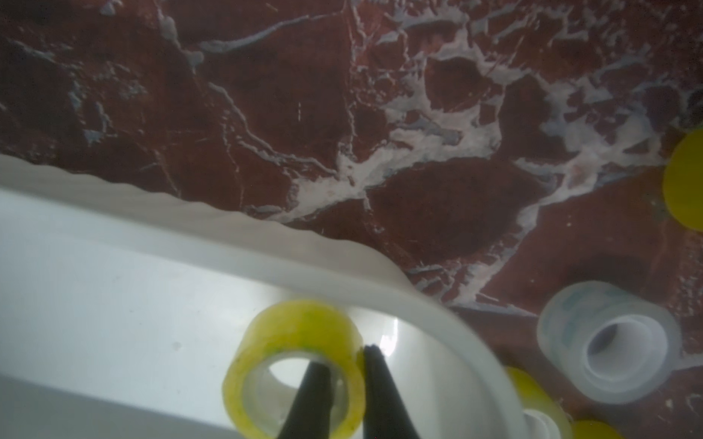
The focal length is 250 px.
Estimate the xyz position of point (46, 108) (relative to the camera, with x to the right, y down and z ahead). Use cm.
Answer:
(-13.3, -4.5, 10.5)

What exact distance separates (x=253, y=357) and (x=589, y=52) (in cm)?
16.7

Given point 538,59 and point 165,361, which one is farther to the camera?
point 165,361

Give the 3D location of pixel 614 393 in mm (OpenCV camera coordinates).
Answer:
(116, 72, 116)

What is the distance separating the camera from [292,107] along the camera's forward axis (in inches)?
4.21

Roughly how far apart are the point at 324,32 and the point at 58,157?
0.129 metres

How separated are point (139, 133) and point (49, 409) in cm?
14.7

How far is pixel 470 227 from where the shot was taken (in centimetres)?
11.9

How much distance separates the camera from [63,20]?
9.9cm

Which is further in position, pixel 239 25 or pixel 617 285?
pixel 617 285

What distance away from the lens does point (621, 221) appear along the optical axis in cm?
11.9

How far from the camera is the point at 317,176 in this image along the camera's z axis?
0.113 metres

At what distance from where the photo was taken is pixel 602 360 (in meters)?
0.125

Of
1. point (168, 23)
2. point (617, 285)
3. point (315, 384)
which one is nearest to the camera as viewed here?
point (315, 384)

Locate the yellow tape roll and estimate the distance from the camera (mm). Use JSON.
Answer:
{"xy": [298, 331], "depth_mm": 82}

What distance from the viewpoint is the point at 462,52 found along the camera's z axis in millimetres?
104

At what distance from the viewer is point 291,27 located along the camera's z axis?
10.1 centimetres

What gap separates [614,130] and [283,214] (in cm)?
14.8
